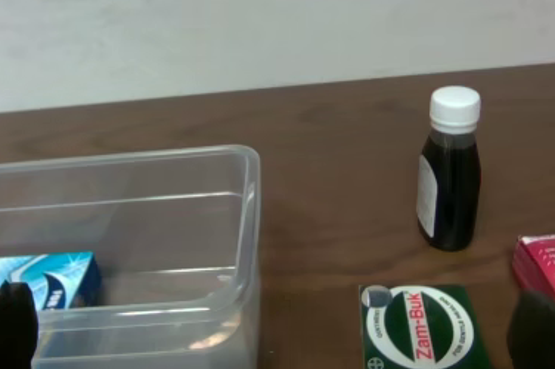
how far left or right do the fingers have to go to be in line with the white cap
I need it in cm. Right: 11.0 cm
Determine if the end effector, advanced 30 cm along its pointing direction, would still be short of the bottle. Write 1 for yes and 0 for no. 0
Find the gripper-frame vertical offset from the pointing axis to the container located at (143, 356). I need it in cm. Down: 9.4 cm
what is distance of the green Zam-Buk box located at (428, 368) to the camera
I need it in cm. 23.7 cm
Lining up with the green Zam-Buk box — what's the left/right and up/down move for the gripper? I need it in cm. Right: 7.8 cm, down: 12.6 cm
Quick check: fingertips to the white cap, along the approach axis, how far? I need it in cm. 20.4 cm
